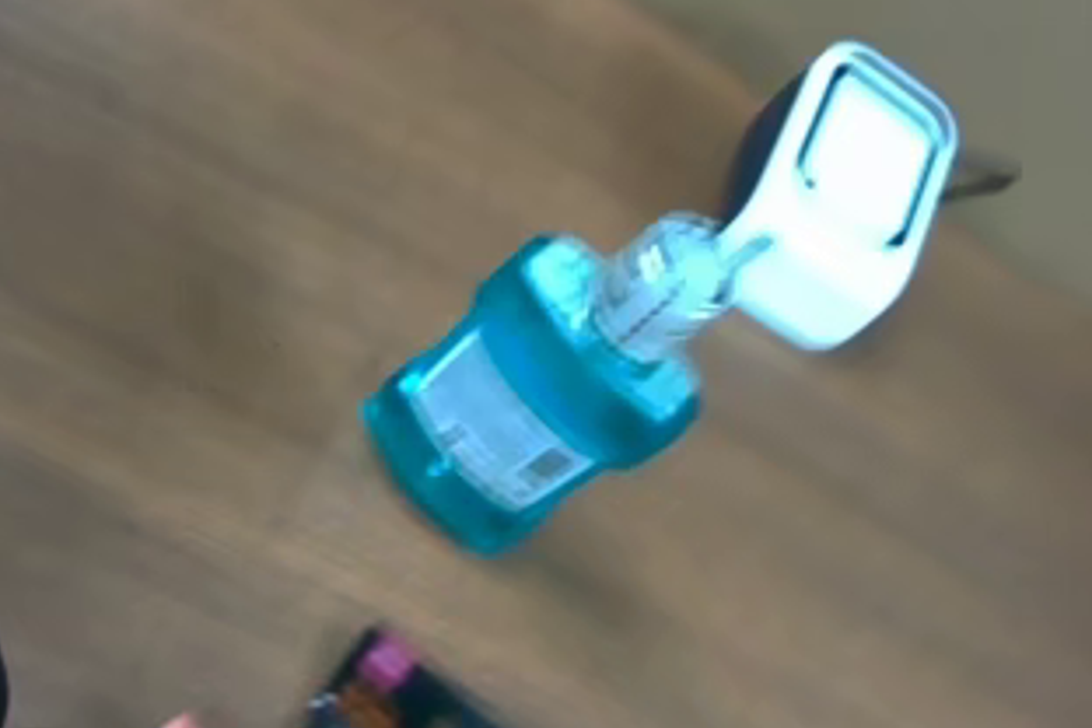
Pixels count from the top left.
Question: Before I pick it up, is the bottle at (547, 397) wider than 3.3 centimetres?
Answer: Yes.

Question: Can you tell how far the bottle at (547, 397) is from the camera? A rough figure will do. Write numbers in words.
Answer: Thirty-six centimetres.

